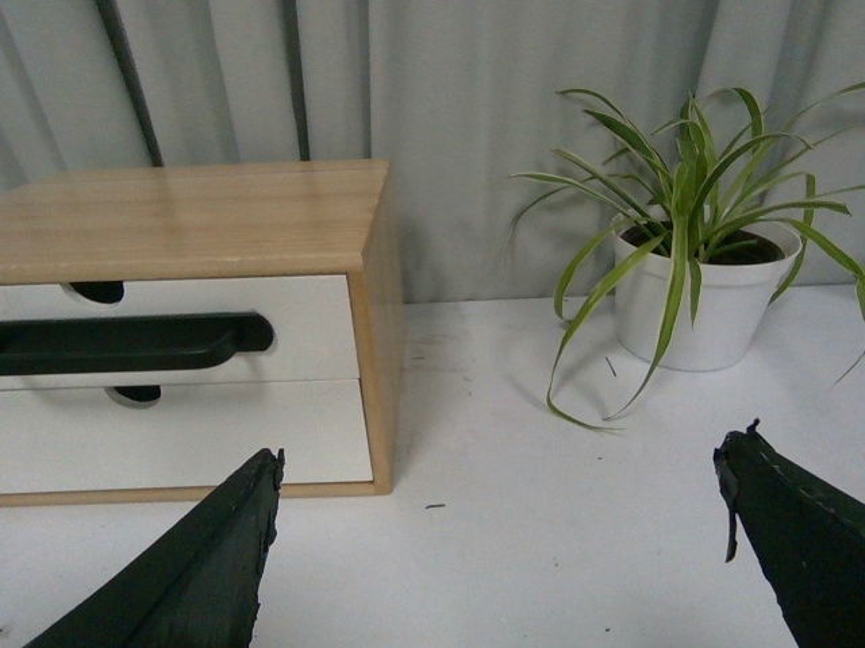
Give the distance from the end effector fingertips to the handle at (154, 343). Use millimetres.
approx 293 millimetres
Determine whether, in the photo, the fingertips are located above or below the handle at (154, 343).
The fingertips appear below the handle at (154, 343) in the photo.
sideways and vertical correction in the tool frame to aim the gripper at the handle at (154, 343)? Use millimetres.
Move the gripper 181 millimetres left and 103 millimetres down.
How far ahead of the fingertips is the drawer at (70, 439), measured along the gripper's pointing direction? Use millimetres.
Close to 234 millimetres.
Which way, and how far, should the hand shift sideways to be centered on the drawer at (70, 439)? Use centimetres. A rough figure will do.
About 29 centimetres left.
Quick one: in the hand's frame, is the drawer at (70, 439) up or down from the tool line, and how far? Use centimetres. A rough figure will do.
Shift 21 centimetres down.
